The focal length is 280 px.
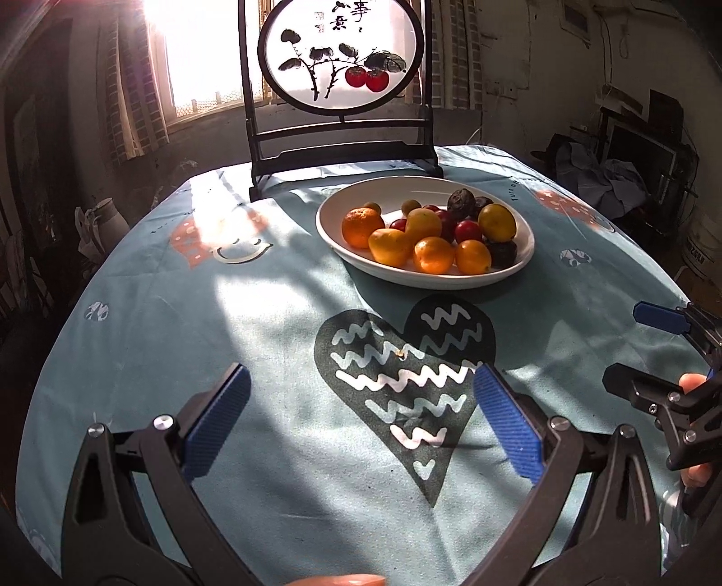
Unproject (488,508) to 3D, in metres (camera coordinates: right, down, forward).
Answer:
(0.074, 0.130, 0.110)

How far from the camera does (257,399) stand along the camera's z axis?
177mm

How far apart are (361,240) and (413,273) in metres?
0.084

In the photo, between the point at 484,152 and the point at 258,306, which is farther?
the point at 484,152

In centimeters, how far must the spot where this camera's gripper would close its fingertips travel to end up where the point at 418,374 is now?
7.9

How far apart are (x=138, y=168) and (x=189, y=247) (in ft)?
3.526

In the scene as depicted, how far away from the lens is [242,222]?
0.373 metres

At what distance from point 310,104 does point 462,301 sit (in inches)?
17.68

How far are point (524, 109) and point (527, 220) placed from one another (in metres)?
1.139

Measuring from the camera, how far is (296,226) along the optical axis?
0.357m

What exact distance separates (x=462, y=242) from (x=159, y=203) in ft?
3.598

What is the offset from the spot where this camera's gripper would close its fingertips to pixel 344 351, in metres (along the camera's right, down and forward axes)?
(-0.013, 0.016, 0.081)

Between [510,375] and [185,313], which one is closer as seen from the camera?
[510,375]

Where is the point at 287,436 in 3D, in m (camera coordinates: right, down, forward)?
(-0.048, 0.097, 0.156)

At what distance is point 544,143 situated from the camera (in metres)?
1.064

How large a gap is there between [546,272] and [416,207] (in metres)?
0.180

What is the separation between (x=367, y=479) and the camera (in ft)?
0.440

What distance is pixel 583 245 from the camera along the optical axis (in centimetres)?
28.9

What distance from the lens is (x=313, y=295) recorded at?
0.254m

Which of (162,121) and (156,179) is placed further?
(156,179)

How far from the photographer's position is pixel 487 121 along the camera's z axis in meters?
1.005

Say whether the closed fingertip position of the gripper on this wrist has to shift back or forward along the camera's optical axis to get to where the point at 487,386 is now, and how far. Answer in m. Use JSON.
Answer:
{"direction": "back", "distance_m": 0.032}

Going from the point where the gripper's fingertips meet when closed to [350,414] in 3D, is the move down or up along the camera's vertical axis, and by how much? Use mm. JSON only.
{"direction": "down", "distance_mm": 51}

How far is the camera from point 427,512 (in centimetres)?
11.5

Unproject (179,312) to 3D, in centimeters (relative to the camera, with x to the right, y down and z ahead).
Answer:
(-18.4, 2.7, 23.7)

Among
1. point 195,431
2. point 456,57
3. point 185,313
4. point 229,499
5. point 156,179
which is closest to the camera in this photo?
point 195,431

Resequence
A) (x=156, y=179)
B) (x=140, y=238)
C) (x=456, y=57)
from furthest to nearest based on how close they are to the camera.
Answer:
(x=156, y=179) → (x=456, y=57) → (x=140, y=238)
